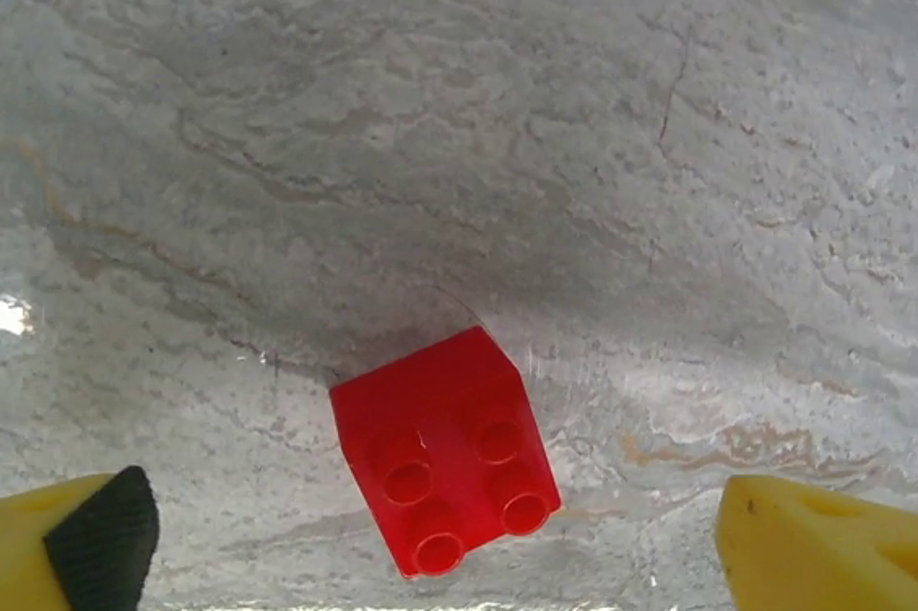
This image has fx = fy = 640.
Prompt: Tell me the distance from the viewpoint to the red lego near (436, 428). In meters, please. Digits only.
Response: 0.102

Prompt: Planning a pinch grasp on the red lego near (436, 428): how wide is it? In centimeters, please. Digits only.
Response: 3.1

